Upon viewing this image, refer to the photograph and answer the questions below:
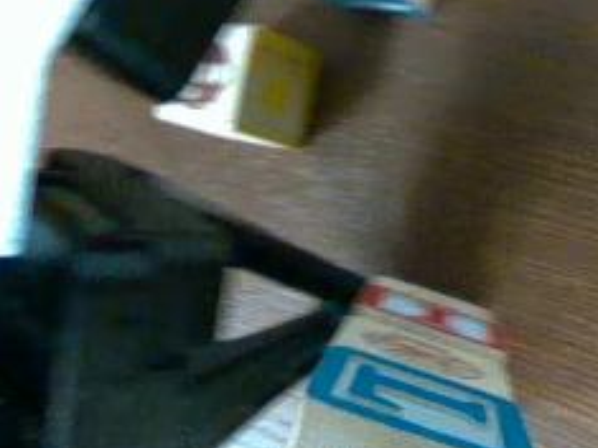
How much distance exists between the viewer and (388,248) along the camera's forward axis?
0.231 meters

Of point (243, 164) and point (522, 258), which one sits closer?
point (522, 258)

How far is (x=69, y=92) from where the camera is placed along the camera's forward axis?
32.8 cm

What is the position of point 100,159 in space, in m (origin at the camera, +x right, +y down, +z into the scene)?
(-0.042, -0.014, 0.184)

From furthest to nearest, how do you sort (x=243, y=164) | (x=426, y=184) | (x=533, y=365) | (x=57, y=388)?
(x=243, y=164) > (x=426, y=184) > (x=533, y=365) > (x=57, y=388)

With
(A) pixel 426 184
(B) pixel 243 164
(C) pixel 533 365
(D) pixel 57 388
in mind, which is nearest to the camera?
(D) pixel 57 388

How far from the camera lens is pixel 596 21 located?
0.656ft

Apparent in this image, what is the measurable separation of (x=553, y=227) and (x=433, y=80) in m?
0.055

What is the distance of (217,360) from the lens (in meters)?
0.198

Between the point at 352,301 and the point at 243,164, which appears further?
the point at 243,164

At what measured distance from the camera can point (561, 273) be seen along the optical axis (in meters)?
0.199

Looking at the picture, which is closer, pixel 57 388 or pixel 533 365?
pixel 57 388

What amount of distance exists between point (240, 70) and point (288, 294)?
68mm

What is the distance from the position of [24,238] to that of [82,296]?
0.022m

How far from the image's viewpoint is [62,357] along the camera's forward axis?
0.124 meters

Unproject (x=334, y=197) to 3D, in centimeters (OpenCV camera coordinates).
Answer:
(1.1, -0.8, 24.5)

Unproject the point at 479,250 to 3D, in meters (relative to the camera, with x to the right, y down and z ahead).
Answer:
(0.048, 0.007, 0.213)

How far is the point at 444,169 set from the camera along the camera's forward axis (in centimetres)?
22.3

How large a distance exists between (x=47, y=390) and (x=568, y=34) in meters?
0.149

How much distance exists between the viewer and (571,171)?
0.200 meters

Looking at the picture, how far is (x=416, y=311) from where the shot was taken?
18.3cm

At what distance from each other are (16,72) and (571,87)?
13.2 centimetres

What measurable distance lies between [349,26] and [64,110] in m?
0.132
